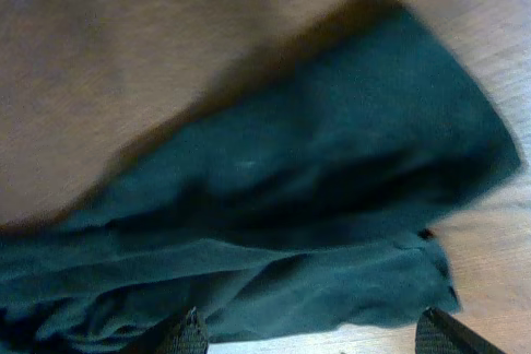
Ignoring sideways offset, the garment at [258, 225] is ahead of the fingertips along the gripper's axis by 3.2 inches.
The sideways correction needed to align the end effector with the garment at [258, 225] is 1.0 inches left.
